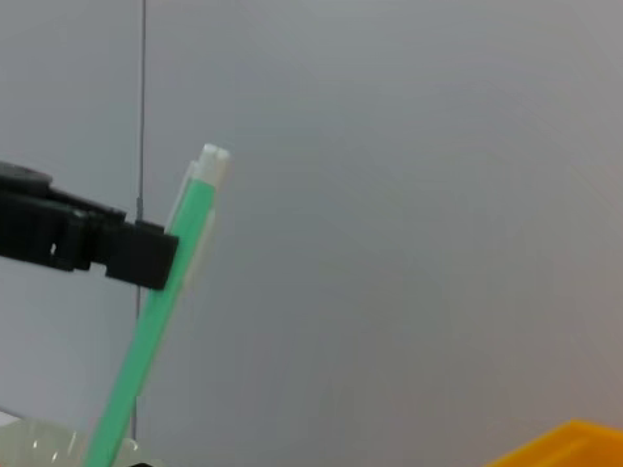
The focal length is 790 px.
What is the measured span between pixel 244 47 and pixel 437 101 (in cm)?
15.2

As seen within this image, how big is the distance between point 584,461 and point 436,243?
0.149 metres

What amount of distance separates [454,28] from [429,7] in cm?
2.1

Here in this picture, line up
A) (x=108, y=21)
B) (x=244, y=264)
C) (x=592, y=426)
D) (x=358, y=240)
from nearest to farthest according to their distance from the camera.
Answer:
(x=592, y=426)
(x=358, y=240)
(x=244, y=264)
(x=108, y=21)

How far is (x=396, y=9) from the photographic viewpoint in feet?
1.527

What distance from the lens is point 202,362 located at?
0.578 meters

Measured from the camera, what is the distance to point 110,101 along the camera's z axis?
2.040 feet

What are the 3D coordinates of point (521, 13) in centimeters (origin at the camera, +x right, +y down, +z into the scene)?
(11.1, -11.7, 42.1)

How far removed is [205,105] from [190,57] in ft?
0.123

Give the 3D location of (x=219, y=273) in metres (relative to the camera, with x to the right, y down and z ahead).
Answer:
(-0.065, 0.028, 0.563)

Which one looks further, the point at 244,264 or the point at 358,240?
the point at 244,264

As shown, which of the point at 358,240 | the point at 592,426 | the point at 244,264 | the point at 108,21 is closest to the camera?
the point at 592,426

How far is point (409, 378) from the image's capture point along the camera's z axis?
475mm

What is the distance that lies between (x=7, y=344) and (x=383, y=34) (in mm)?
461

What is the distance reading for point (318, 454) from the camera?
1.702ft

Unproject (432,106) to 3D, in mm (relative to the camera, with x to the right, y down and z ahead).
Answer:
(69, -73, 455)

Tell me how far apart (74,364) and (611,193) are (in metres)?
0.459

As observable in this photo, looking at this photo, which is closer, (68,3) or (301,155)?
(301,155)

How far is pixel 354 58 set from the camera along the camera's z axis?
1.591 ft

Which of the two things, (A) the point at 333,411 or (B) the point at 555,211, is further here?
(A) the point at 333,411

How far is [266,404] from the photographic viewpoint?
1.783ft

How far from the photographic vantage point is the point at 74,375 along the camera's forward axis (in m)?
0.669

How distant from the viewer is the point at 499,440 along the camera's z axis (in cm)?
44.3
